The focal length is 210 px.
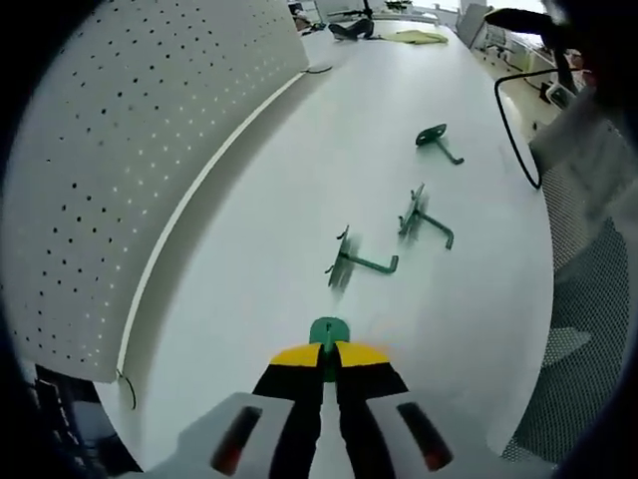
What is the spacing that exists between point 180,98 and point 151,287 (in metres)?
0.244

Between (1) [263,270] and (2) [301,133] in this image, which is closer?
(1) [263,270]

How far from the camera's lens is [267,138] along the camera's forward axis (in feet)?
0.831

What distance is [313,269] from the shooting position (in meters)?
0.158

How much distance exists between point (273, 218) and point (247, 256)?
0.043 metres

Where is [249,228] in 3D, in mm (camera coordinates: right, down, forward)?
(-71, -15, 191)

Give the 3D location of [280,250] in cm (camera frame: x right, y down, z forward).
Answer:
(-3.6, 0.6, 17.2)

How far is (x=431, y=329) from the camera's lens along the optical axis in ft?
0.391

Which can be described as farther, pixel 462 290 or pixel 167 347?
pixel 167 347

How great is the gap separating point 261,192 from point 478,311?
0.730 ft

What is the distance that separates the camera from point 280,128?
0.257m

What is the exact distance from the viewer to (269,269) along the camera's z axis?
167 mm

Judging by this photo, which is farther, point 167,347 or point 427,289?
point 167,347

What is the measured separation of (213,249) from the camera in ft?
0.630

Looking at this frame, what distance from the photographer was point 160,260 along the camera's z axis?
210 mm

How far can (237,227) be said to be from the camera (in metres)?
0.196

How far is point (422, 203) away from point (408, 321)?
0.095 m
